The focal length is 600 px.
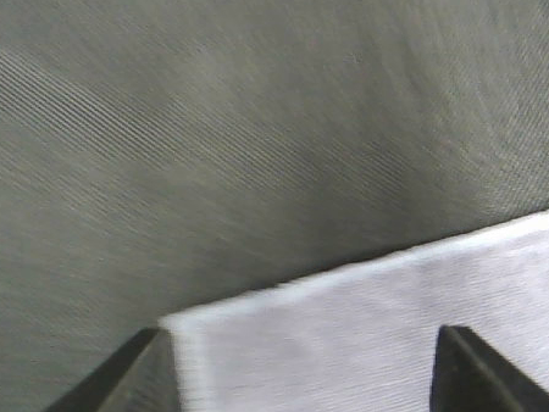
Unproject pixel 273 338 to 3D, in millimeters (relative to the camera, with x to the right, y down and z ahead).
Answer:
(0, 46, 210)

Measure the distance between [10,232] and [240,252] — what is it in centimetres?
7.9

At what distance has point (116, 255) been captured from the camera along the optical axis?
212 mm

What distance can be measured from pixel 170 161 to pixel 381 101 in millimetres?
82

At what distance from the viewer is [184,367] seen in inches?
8.14

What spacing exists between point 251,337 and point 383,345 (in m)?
0.047

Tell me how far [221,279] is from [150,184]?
42 millimetres

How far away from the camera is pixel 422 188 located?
221 mm

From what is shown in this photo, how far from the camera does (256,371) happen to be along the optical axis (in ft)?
0.682

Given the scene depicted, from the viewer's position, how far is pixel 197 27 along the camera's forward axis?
0.229 metres

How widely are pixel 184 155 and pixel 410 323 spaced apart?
0.101 meters

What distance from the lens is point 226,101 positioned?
22.4 centimetres

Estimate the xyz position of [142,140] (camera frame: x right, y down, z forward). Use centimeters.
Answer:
(-4.8, -2.4, 22.0)

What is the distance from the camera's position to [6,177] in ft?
0.709

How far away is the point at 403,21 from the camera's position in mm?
233

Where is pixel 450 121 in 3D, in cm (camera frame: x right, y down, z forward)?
(6.7, -3.2, 22.6)

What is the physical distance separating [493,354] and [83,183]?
15.8 cm

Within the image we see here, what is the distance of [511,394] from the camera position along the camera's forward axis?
88 mm
